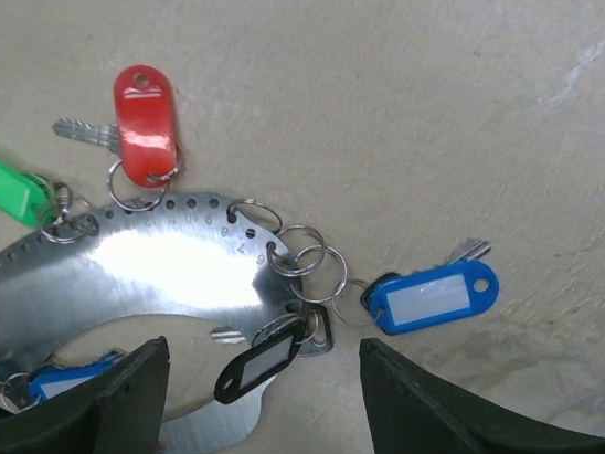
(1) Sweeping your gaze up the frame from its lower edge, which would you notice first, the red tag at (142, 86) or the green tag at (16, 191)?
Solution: the green tag
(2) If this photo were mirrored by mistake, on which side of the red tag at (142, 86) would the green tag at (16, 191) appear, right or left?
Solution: right
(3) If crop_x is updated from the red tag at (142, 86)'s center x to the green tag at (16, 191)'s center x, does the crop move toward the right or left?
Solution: left
